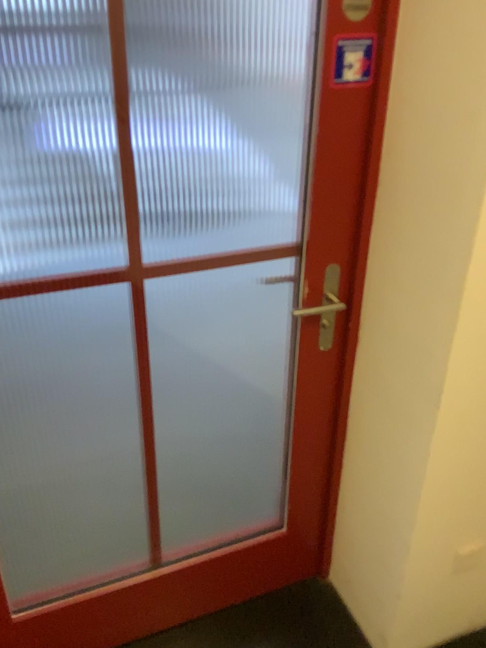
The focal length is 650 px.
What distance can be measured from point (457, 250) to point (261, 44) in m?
1.26

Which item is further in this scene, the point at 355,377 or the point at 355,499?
the point at 355,499

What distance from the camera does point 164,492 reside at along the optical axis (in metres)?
2.33

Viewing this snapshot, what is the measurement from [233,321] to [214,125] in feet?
2.64

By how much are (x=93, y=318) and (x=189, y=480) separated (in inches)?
47.8

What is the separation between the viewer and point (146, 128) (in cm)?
267

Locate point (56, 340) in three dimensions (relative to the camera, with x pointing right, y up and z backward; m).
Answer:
(-0.88, -0.08, -3.11)

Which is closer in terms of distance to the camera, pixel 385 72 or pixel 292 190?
pixel 385 72

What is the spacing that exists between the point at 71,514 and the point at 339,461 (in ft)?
3.29

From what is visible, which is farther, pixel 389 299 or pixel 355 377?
pixel 355 377

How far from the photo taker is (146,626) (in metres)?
1.82

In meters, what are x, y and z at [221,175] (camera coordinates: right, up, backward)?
(-0.09, 0.58, -2.53)

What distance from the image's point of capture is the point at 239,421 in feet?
8.96

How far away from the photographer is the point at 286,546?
6.21ft

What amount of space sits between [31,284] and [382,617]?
1.23 meters

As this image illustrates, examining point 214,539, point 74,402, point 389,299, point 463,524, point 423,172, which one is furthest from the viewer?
point 74,402

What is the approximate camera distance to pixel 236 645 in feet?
5.96

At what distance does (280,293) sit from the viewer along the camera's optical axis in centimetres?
250

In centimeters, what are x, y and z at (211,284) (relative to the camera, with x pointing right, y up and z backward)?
(-13, 17, -277)

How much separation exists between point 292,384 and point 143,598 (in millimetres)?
718

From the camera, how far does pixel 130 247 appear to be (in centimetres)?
132

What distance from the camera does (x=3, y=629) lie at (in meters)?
1.62

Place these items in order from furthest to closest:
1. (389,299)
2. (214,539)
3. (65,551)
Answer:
1. (65,551)
2. (214,539)
3. (389,299)
